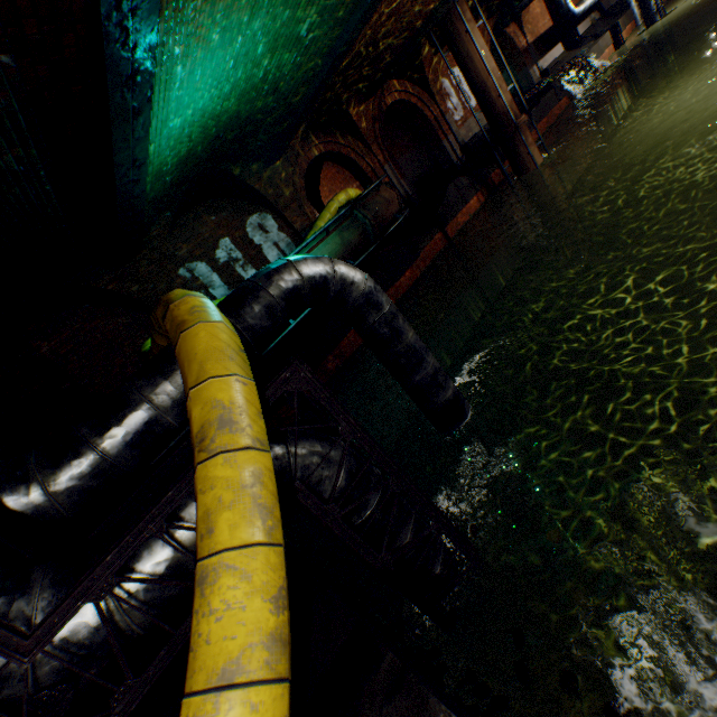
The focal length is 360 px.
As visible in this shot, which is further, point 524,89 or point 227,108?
point 524,89

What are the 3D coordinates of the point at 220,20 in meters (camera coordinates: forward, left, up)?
(4.59, 1.77, 4.32)

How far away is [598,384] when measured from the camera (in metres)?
9.15

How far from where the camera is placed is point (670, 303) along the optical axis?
9.91 metres

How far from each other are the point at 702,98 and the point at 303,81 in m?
22.8

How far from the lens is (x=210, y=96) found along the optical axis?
6.02 metres

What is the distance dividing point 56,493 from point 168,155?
5996mm

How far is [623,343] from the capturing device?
9898 millimetres

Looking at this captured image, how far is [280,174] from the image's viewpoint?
37.1ft

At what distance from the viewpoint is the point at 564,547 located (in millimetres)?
6152

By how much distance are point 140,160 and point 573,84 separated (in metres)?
23.4

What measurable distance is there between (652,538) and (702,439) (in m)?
2.21

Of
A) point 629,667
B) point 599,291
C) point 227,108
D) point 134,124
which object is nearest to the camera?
point 134,124

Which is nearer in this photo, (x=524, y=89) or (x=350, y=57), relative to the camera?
(x=350, y=57)

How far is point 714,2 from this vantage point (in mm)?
23391

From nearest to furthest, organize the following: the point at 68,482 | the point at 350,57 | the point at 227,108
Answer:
the point at 68,482
the point at 227,108
the point at 350,57

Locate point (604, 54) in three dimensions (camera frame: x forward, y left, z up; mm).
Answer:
(21188, -14533, 17976)

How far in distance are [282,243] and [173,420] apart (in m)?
9.93

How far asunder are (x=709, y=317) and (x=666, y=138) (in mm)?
14892

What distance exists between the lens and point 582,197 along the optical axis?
17.4 meters

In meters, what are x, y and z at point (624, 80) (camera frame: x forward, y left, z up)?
(22.50, -16.70, 17.47)

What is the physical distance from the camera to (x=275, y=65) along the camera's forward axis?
6.60 meters
